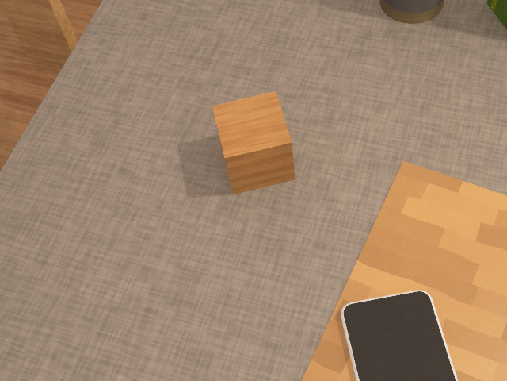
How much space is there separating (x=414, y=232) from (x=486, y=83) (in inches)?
7.20

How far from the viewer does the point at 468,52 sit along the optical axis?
0.73 metres

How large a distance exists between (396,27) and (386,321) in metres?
0.33

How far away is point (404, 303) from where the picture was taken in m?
0.58

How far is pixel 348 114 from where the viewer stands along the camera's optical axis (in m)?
0.70

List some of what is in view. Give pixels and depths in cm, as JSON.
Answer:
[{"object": "block", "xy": [255, 142], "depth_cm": 62.1}]

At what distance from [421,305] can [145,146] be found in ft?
0.99

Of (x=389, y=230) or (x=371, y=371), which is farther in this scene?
(x=389, y=230)

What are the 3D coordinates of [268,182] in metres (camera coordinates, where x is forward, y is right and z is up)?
(0.661, 0.014, 0.008)

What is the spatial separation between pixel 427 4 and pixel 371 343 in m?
0.36

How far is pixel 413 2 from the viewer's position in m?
0.73

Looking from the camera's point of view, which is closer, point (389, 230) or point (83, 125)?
point (389, 230)

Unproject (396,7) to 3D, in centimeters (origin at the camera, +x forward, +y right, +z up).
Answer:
(74.4, 14.7, 18.8)

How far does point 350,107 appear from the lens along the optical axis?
70.5 cm

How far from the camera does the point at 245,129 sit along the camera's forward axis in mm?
629

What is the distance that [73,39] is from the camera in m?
1.86

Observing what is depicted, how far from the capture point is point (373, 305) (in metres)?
0.58

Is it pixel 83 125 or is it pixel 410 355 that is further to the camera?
pixel 83 125
